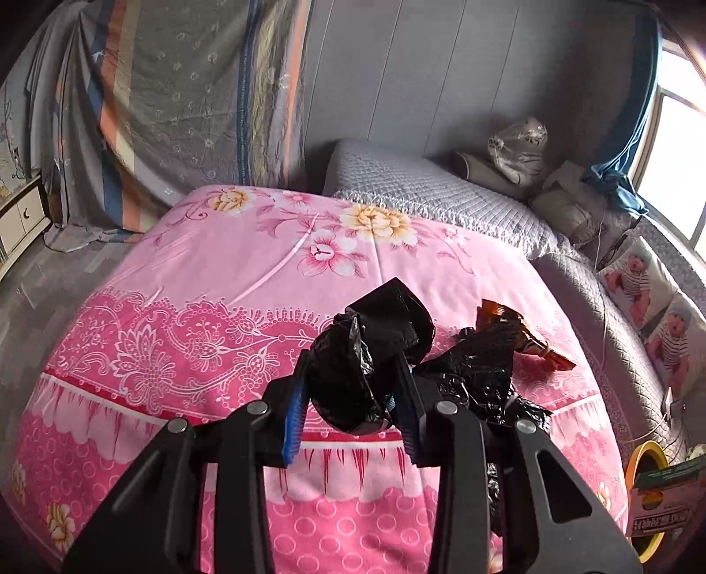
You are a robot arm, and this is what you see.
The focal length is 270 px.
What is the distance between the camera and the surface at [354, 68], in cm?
124.6 centimeters.
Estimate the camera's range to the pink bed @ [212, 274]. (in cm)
28.5 centimeters.
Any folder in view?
No.
